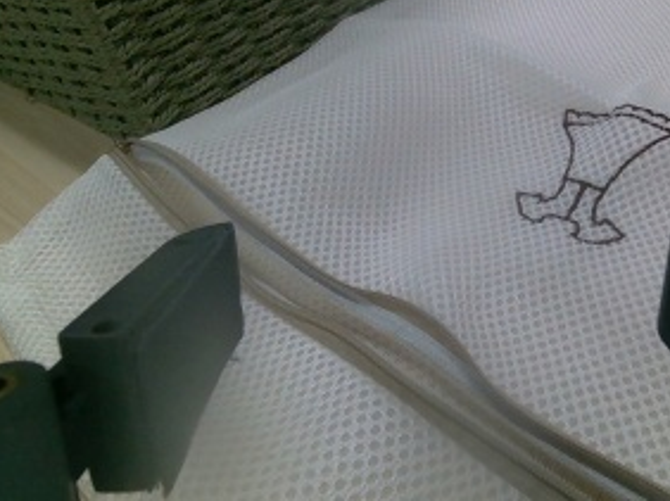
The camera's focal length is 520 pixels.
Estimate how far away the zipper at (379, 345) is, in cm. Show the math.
True size ≈ 2.6 cm
Endpoints: (363, 368), (409, 305)
Size in pixels = √((409 - 363)² + (368 - 305)²) = 78 px
Distance = focal length · true size / size in pixels = 520 · 2.6 / 78 = 17.3 cm
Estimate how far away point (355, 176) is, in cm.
21.9
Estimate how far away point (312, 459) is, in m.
0.145
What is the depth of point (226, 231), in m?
0.095
